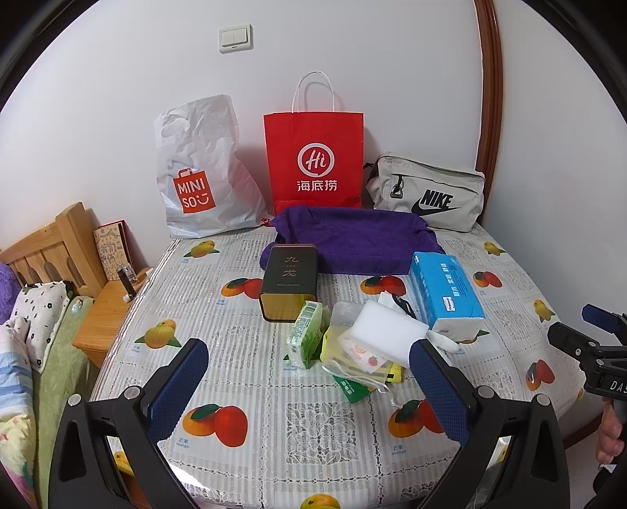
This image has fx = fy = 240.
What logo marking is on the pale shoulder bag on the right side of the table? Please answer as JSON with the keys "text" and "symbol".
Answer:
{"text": "NIKE", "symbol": "swoosh"}
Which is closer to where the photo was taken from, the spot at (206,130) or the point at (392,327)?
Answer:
the point at (392,327)
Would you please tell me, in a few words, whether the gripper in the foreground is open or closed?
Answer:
It is open.
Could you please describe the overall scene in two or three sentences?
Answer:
A table with a patterned cover stands against a white wall, holding several bags, a folded purple cloth, a dark thick book-like item, a blue and white box and some small packages. To the left are a wooden headboard, bedding and a small wooden surface. Black gripper jaws reach in from the bottom, and part of another device held by a hand shows at the right edge.
